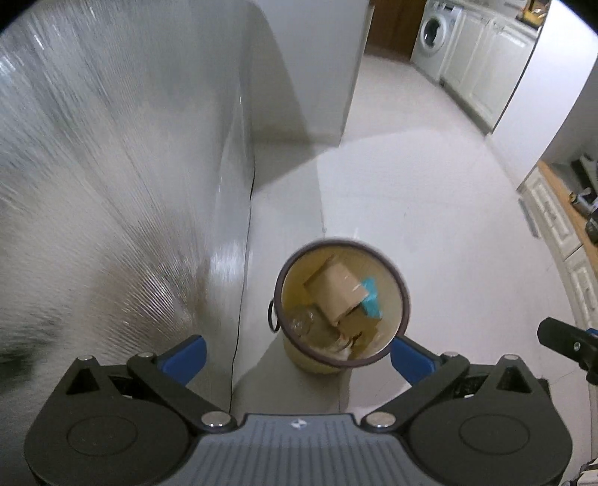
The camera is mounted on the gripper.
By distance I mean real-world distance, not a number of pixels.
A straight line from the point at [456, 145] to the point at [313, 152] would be 0.90 metres long.
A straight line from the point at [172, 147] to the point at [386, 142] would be 1.23 metres long.
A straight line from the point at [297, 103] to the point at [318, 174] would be 0.31 metres long.
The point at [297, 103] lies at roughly 0.95 metres from the camera.
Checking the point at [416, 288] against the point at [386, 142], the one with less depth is the point at [416, 288].
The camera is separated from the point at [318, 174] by 1.03 metres.
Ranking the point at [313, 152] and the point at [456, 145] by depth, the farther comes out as the point at [456, 145].
